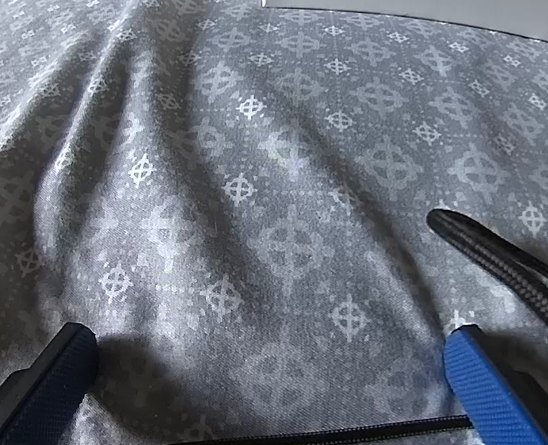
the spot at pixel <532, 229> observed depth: 12.7 centimetres
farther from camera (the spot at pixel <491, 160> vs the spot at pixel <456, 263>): The spot at pixel <491, 160>
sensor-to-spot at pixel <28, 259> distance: 12.0 centimetres
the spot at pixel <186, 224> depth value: 12.7 centimetres
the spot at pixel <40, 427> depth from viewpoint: 7.2 centimetres
